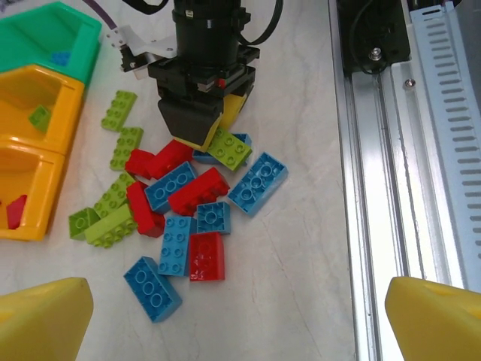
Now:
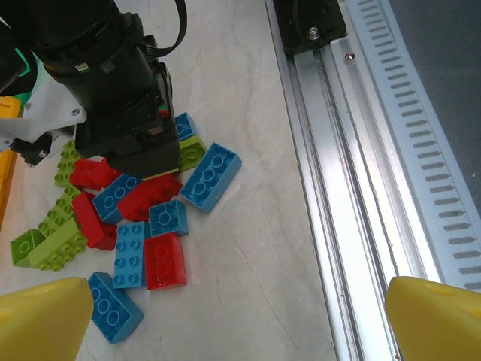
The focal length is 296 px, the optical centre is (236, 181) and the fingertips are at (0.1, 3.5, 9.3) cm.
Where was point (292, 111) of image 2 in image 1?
[343, 129]
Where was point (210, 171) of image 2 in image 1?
[257, 179]
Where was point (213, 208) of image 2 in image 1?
[256, 214]
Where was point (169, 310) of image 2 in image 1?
[206, 301]
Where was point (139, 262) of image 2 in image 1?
[183, 254]
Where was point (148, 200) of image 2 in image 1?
[197, 198]
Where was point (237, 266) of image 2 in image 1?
[273, 271]
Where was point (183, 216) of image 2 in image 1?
[227, 217]
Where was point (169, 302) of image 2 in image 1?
[206, 294]
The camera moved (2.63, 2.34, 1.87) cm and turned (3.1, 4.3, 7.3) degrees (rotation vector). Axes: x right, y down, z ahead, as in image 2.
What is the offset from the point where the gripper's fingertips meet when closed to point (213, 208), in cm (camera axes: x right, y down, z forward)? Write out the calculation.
In image 1: (256, 214)
Lens distortion: small
With the camera's turn undone = (256, 214) rotated by (-3.1, -4.3, -7.3) degrees = (239, 229)
Disparity in x = 239 - 213 = 26 px
Pixels from centre = 239 - 236 = 3 px
Depth = (focal length * move right - pixels from centre * move ahead) / disparity = (296 * 2.63 - 3 * 1.87) / 26 = (778.48 - 5.61) / 26 = 772.87 / 26 = 29.7 cm
Right of the camera = (x - centre x) * depth / focal length = (213 - 236) * 29.7 / 296 = -2.3 cm
Down from the camera = (y - centre y) * depth / focal length = (208 - 181) * 29.7 / 296 = 2.7 cm
From the fingertips = (right, down, depth) - fingertips = (-2.3, 2.7, 29.7) - (0.1, 3.5, 9.3) = (-2.4, -0.8, 20.4) cm
Would the fingertips close on that exact spot? no
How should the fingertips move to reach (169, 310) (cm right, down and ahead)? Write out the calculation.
In image 1: (206, 301)
Lens distortion: small
With the camera's turn undone = (206, 301) rotated by (-3.1, -4.3, -7.3) degrees = (200, 326)
Disparity in x = 200 - 169 = 31 px
Pixels from centre = 200 - 236 = -36 px
Depth = (focal length * move right - pixels from centre * move ahead) / disparity = (296 * 2.63 - (-36) * 1.87) / 31 = (778.48 - (-67.32)) / 31 = 845.8 / 31 = 27.3 cm
Right of the camera = (x - centre x) * depth / focal length = (169 - 236) * 27.3 / 296 = -6.2 cm
Down from the camera = (y - centre y) * depth / focal length = (310 - 181) * 27.3 / 296 = 11.9 cm
From the fingertips = (right, down, depth) - fingertips = (-6.2, 11.9, 27.3) - (0.1, 3.5, 9.3) = (-6.3, 8.4, 18.0) cm
Would the fingertips close on that exact spot? no
